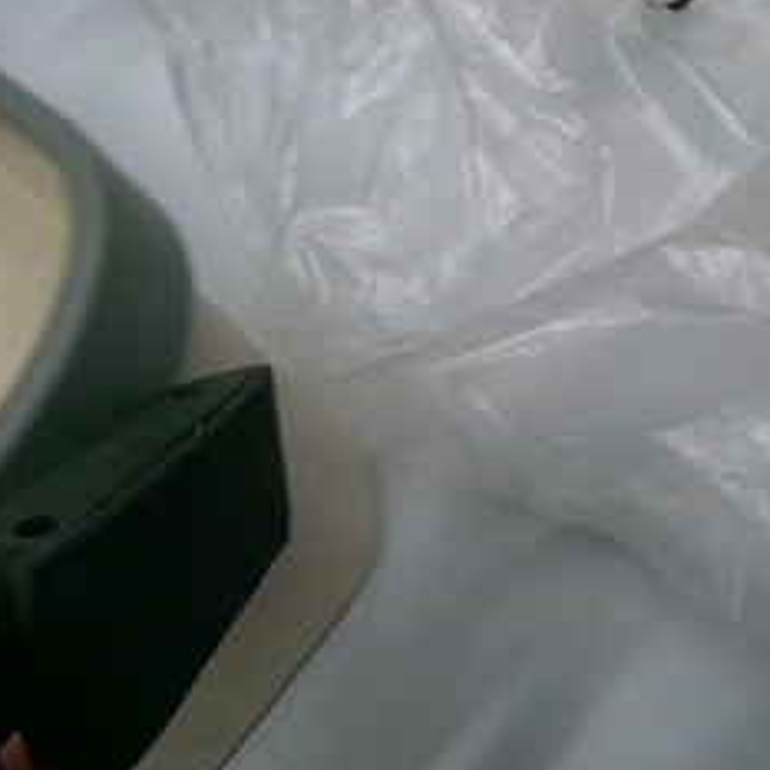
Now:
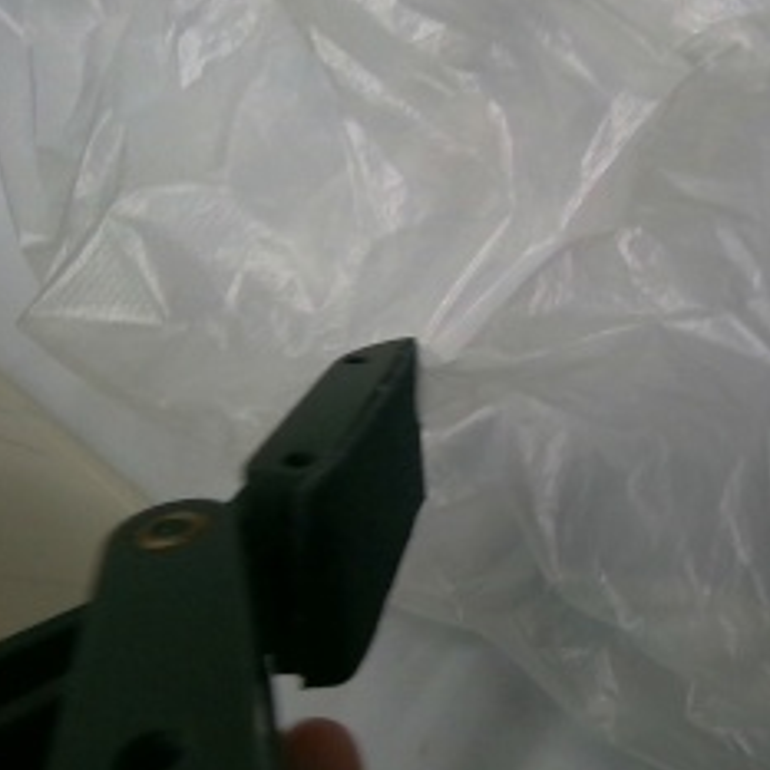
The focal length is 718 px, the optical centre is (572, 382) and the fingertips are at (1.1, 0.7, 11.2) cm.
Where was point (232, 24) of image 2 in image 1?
[386, 73]
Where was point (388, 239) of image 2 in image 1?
[496, 242]
